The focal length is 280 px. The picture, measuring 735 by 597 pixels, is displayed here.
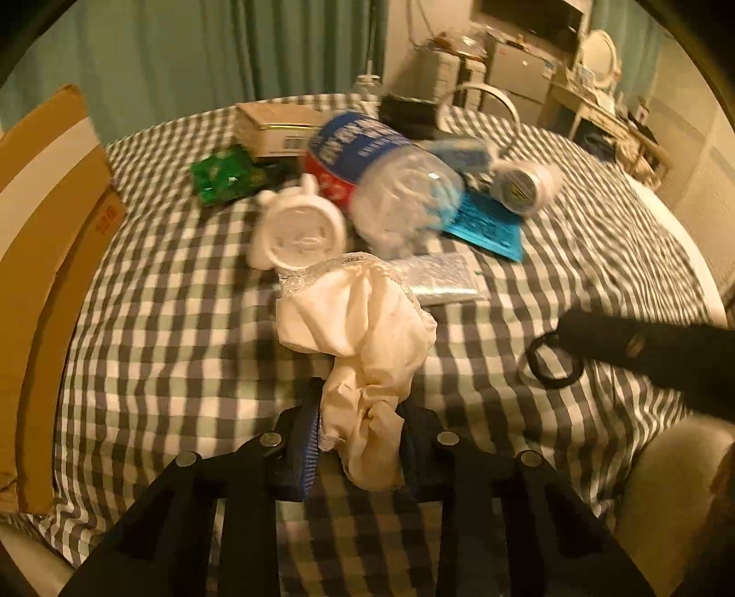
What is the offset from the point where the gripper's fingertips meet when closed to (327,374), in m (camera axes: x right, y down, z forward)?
(-0.013, -0.007, -0.008)

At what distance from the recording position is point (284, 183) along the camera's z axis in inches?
7.04

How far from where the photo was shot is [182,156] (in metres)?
0.218

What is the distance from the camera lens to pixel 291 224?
12.4 cm

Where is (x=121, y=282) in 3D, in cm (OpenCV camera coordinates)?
(-16.6, -2.1, 14.6)

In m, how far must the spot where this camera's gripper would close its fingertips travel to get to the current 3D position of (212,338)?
0.077

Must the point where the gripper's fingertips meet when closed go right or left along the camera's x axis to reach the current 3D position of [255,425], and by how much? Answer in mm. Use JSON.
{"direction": "left", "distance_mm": 44}

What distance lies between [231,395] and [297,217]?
87mm

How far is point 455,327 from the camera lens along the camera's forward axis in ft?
0.453

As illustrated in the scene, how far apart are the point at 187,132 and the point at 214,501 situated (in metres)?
0.354

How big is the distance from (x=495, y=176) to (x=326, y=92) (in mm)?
1772

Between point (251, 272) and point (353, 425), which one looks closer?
point (353, 425)

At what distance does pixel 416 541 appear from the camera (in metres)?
0.083

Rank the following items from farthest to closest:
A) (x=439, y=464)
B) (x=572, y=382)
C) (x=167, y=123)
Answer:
1. (x=167, y=123)
2. (x=572, y=382)
3. (x=439, y=464)

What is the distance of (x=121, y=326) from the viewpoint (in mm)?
130

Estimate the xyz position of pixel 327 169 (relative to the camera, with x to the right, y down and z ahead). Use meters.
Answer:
(-0.015, -0.075, 0.135)

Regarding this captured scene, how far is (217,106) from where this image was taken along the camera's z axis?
1.091 metres

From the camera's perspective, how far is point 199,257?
0.157 m

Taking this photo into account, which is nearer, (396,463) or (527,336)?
(396,463)

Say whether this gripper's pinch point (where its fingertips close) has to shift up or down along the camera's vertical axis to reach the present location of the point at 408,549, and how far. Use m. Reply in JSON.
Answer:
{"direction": "down", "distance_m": 0.060}

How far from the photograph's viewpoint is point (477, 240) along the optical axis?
0.527 ft

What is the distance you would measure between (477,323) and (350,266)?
7.8cm

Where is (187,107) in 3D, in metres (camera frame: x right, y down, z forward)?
(-0.763, -0.922, 0.847)

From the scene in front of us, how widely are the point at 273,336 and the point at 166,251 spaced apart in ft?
0.352

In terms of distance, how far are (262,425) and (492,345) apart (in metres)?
0.120

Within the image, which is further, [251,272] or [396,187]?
[251,272]

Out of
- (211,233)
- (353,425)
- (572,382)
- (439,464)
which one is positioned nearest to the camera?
(439,464)
